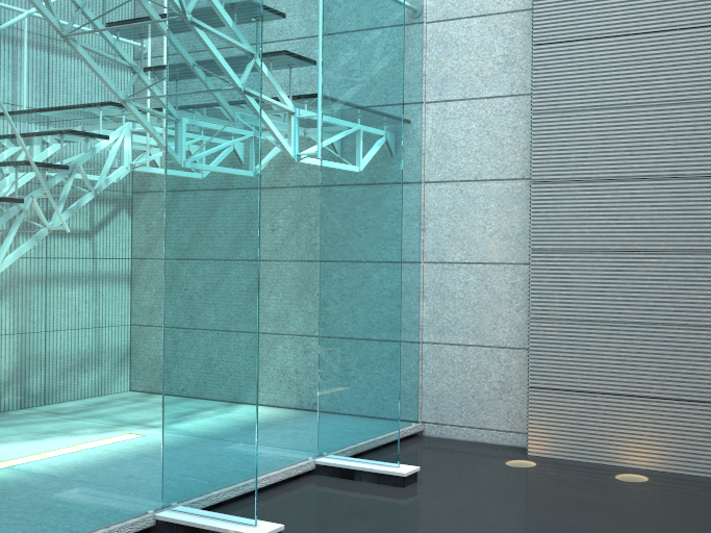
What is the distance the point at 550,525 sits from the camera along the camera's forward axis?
3096mm

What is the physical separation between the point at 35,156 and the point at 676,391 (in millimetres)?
2700

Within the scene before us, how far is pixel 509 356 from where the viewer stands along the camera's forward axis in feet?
14.5

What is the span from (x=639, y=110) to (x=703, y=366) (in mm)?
1111

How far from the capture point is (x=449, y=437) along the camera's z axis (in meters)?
4.58

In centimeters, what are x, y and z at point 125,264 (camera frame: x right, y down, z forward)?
(-71, -1, 287)

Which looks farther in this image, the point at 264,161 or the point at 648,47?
the point at 648,47

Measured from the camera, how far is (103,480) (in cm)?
281

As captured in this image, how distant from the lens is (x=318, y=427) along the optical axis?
384 centimetres

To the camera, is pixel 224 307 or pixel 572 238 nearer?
pixel 224 307

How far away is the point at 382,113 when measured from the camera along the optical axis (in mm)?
3682

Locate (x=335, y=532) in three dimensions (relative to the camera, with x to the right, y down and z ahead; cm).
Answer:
(-6, 86, 299)

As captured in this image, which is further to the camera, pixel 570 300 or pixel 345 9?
pixel 570 300

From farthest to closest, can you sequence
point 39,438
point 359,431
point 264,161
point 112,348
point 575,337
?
1. point 575,337
2. point 359,431
3. point 264,161
4. point 112,348
5. point 39,438

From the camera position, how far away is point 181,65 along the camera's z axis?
2.98 meters

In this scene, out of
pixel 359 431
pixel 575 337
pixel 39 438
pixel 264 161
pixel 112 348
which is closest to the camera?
pixel 39 438

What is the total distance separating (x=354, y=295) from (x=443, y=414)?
44.9 inches

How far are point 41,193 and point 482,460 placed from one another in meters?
2.33

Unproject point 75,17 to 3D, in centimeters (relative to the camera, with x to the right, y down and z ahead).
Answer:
(-81, -72, 268)

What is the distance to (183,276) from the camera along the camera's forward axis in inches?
117

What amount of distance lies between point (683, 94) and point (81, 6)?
2.45 m

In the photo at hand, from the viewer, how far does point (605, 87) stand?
401 cm

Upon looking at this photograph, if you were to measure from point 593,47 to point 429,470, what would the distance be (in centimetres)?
197
